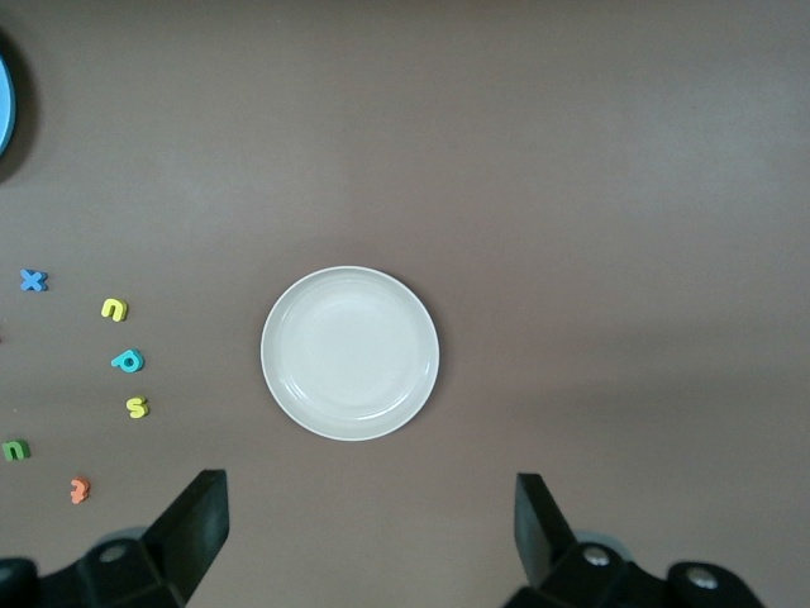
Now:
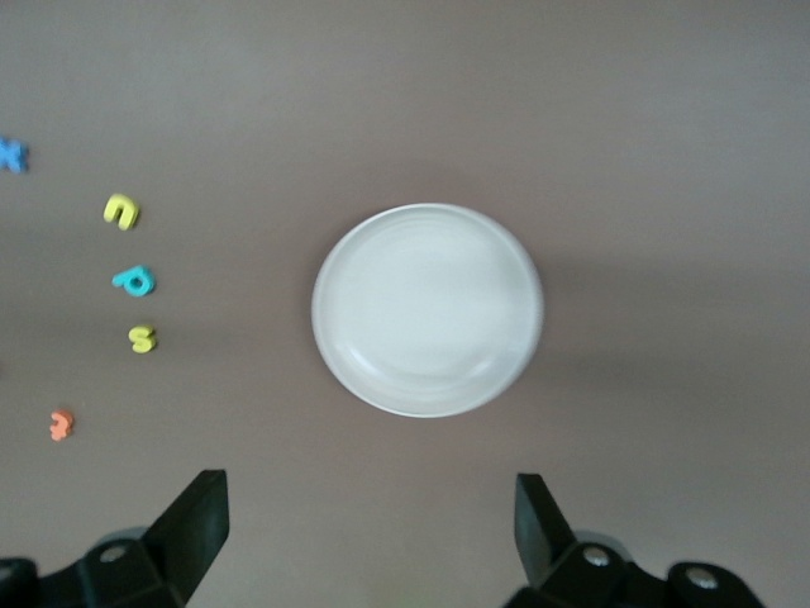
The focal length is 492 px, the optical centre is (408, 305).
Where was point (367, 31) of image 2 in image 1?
[275, 154]
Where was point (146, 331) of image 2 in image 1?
[139, 400]
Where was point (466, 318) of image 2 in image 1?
[385, 354]
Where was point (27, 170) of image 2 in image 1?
[46, 289]
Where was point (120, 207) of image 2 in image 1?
[113, 305]
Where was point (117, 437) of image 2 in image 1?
[123, 495]
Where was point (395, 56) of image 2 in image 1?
[297, 167]
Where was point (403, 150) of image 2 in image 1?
[313, 232]
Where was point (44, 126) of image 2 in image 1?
[57, 255]
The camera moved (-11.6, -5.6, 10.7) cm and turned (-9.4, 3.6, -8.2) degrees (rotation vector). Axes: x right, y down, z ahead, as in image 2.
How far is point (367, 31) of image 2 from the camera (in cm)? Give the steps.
Match in image 1: (275, 154)
Lens distortion: small
With the camera's turn undone = (275, 154) rotated by (9.4, -3.6, 8.2) degrees = (262, 34)
Shift in x = 262 - 367 = -105 px
Pixels from centre = 262 - 408 = -146 px
Depth = (focal length · move right - pixels from centre · move ahead) / shift = (492 · (-11.6) - (-146) · 10.7) / (-105) = (-5707.2 - (-1562.2)) / (-105) = -4145 / (-105) = 39.5 cm
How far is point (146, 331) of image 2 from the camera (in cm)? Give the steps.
Match in image 1: (139, 400)
Lens distortion: small
With the camera's turn undone = (139, 400) rotated by (9.4, -3.6, 8.2) degrees = (96, 278)
Shift in y = 278 - 331 = -53 px
Pixels from centre = 278 - 305 = -27 px
Depth = (focal length · move down - pixels from centre · move ahead) / shift = (492 · (-5.6) - (-27) · 10.7) / (-53) = (-2755.2 - (-288.9)) / (-53) = -2466.3 / (-53) = 46.5 cm
